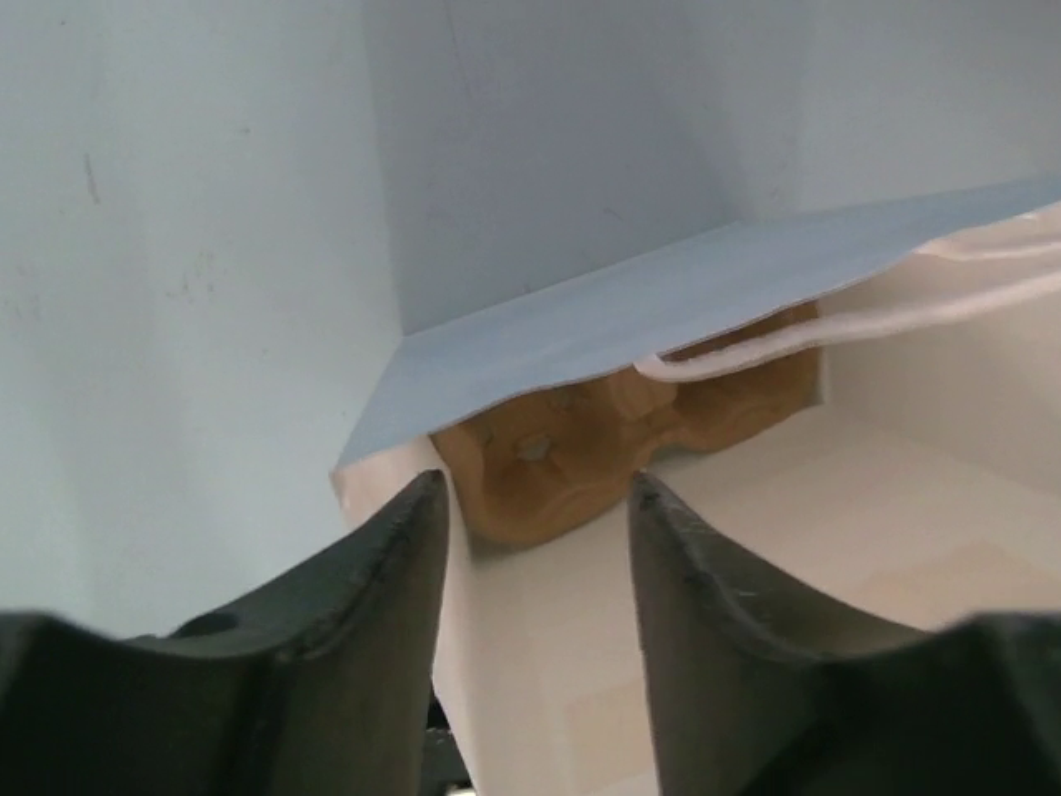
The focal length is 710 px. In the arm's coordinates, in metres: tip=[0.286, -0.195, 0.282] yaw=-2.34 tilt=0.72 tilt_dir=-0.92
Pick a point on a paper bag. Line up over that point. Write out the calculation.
Paper bag: at (1002, 471)
Spot straight below the gripper: (479, 354)
Error right in the image ≈ 0.183 m
Error up in the image ≈ -0.027 m
Image right, in the arm's axes = (cos(yaw), sin(yaw)) = (cos(-2.34), sin(-2.34)) = (-0.696, -0.718)
Image up, in the arm's axes = (-sin(yaw), cos(yaw)) = (0.718, -0.696)
Move = error right · image right + error up · image up = 0.183 · (-0.696, -0.718) + (-0.027) · (0.718, -0.696) = (-0.147, -0.113) m
New position = tip + move = (0.286, -0.195) + (-0.147, -0.113) = (0.139, -0.308) m
Length of the move = √((-0.147)² + (-0.113)²) = 0.185 m
Lined up to begin with (within 0.02 m)? 0.185 ≥ 0.02, so no
